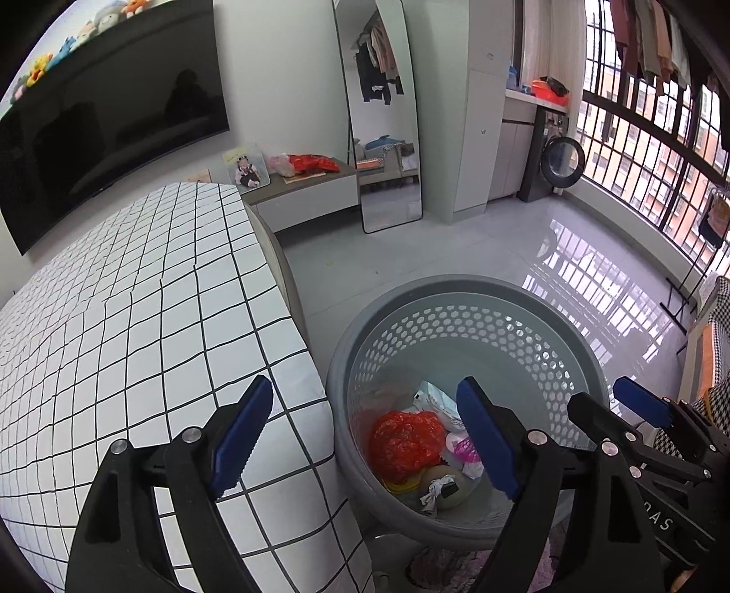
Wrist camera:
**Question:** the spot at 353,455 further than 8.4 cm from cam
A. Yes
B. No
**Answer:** A.

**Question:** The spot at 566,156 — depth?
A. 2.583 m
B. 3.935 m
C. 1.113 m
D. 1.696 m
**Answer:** D.

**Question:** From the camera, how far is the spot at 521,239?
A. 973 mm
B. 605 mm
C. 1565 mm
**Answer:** C.

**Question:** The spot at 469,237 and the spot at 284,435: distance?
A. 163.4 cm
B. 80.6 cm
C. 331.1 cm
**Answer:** A.

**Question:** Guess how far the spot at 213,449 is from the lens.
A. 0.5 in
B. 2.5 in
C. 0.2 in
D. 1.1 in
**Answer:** B.

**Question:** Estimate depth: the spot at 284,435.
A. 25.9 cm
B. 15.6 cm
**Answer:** B.

